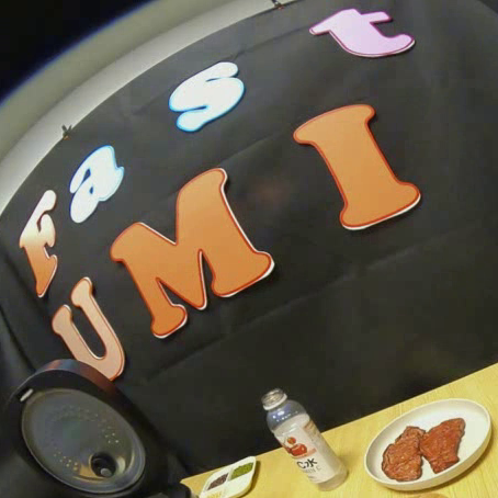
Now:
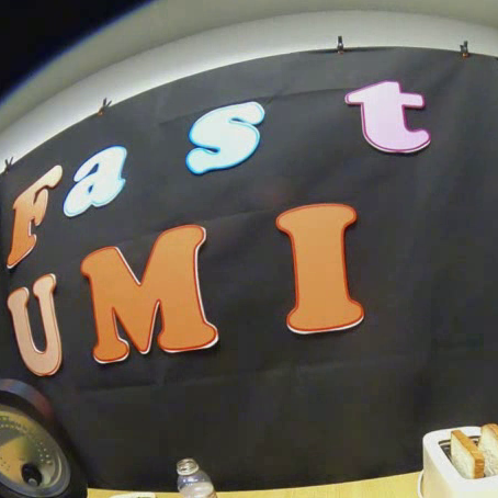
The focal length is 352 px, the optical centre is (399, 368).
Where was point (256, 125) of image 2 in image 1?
[233, 76]
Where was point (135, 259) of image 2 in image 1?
[162, 224]
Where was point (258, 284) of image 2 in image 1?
[297, 198]
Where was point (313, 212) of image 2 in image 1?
[328, 118]
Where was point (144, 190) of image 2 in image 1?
[145, 165]
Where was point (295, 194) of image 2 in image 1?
[301, 112]
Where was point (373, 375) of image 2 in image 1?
[452, 257]
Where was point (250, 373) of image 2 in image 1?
[320, 289]
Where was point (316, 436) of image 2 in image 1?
[411, 339]
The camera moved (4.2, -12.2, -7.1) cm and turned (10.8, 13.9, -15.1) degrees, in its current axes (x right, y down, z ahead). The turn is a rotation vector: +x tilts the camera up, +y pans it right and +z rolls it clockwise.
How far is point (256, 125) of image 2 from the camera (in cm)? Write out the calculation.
Match in image 1: (233, 76)
Lens distortion: too large to triangulate
Depth by eye: about 57.6 cm
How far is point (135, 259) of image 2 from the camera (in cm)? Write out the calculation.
Match in image 1: (162, 224)
Lens distortion: too large to triangulate
Depth by eye: about 59.6 cm
